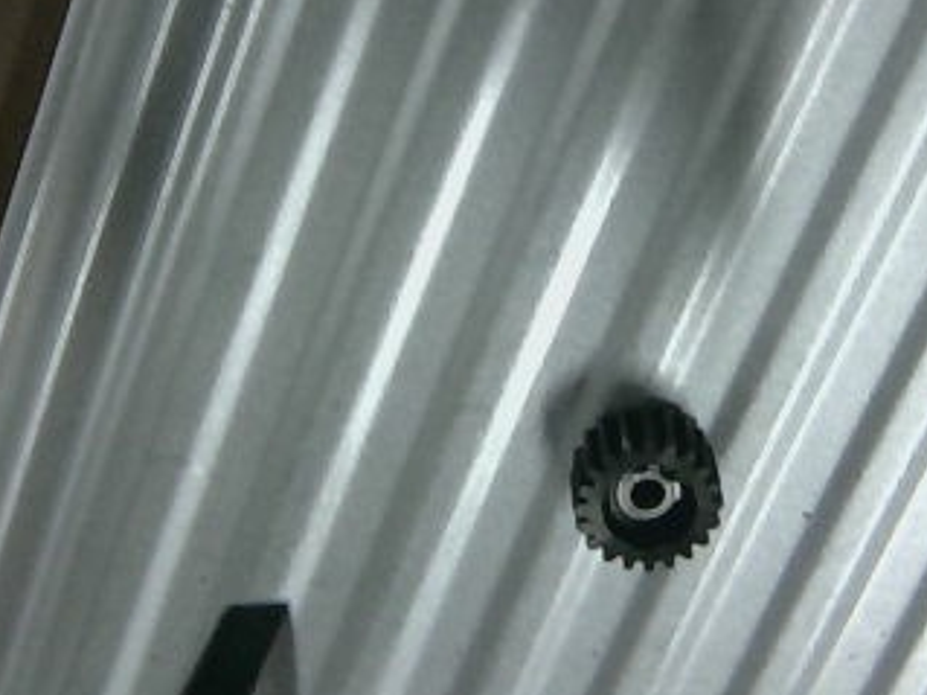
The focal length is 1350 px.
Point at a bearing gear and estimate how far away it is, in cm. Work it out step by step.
Position in the image: (646, 478)
Opposite edges: (629, 406), (660, 563)
Apparent span = √((660 − 629)² + (563 − 406)²) = 160 px
Physical span ≈ 2.2 cm
Distance = focal length × physical span ÷ apparent span = 1350 × 2.2 ÷ 160 = 18.6 cm
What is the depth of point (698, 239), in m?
0.194
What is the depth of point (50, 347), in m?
0.198
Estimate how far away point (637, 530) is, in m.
0.195
